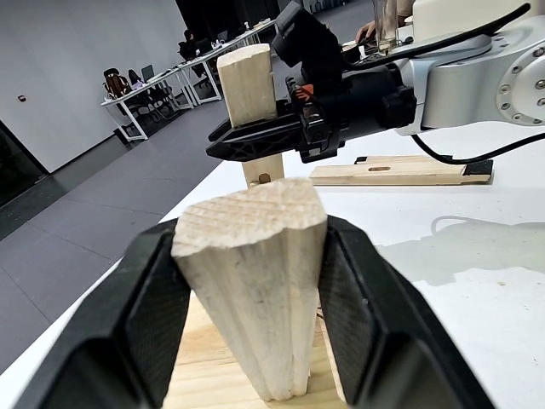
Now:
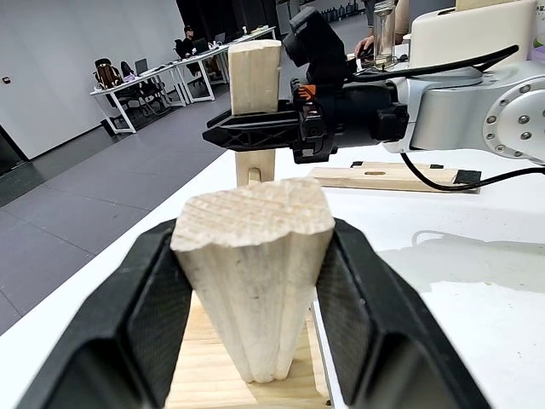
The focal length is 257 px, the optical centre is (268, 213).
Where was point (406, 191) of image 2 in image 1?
[413, 185]
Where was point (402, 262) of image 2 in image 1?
[409, 264]
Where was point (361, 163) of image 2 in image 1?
[365, 158]
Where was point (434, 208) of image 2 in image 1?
[444, 203]
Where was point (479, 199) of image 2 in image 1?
[493, 191]
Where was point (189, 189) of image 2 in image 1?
[194, 196]
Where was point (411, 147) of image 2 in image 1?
moved
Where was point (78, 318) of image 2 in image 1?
on the gripper
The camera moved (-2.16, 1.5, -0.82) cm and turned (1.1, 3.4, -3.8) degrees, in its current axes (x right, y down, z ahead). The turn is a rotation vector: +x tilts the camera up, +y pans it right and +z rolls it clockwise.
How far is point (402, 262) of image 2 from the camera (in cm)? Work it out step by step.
In image 1: (409, 264)
Lens distortion: small
With the camera's turn undone = (409, 264) rotated by (-1.1, -3.4, 3.8) degrees = (387, 276)
Parallax in x = 387 - 402 = -15 px
Pixels from centre = 387 - 268 = 119 px
Depth = (focal length × move right - pixels from centre × move ahead) / parallax = (257 × (-2.16) - 119 × (-0.82)) / (-15) = (-555.12 - (-97.58)) / (-15) = -457.54 / (-15) = 30.5 cm
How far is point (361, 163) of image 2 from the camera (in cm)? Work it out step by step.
In image 1: (365, 158)
Lens distortion: small
With the camera's turn undone = (365, 158) rotated by (-1.1, -3.4, 3.8) degrees = (351, 170)
Parallax in x = 351 - 361 = -10 px
Pixels from centre = 351 - 268 = 83 px
Depth = (focal length × move right - pixels from centre × move ahead) / parallax = (257 × (-2.16) - 83 × (-0.82)) / (-10) = (-555.12 - (-68.06)) / (-10) = -487.06 / (-10) = 48.7 cm
